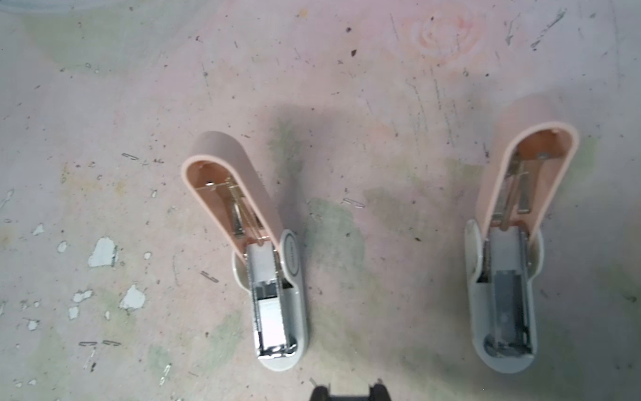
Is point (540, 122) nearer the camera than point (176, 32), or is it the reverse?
Point (540, 122)

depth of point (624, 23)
16.0 cm

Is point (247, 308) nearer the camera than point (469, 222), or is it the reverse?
Point (469, 222)

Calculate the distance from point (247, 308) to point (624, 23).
24.8 cm

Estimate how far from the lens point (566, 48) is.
16.4 cm

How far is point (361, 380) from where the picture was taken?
15.5 cm

